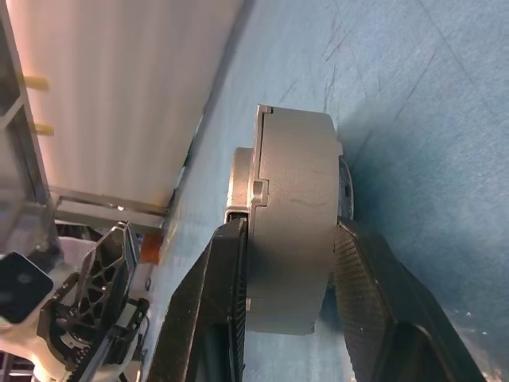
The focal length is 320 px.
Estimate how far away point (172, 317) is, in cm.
6.3
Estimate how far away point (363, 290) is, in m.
0.071
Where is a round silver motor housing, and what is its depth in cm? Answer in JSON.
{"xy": [283, 187], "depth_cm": 9.4}
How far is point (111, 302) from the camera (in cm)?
21.7
